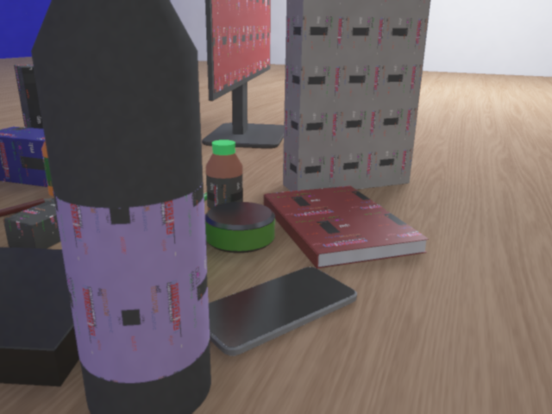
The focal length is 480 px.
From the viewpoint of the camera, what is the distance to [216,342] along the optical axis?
39.1 centimetres

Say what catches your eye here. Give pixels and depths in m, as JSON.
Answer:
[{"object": "can", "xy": [240, 227], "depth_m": 0.542}, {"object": "phone", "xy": [274, 309], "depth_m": 0.432}, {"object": "pen", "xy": [13, 210], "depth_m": 0.653}]

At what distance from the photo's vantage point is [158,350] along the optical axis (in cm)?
29.3

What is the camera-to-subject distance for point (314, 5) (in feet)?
2.129

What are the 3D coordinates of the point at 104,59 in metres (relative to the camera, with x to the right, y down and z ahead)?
(-0.081, -0.070, 0.229)

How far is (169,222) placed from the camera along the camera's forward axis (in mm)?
270

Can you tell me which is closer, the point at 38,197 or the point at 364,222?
the point at 364,222

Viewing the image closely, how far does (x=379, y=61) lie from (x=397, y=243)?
0.307 meters

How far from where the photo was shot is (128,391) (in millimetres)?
298

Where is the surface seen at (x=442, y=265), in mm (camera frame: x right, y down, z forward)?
(184, 65, 534)

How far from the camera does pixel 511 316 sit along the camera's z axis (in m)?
0.441

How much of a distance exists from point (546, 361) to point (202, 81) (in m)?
1.999

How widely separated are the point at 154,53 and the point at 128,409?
216mm

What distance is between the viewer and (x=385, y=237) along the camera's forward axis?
21.98 inches

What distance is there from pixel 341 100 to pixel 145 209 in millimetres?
508

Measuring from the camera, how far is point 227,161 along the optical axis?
2.037 feet

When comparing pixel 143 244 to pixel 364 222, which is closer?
pixel 143 244
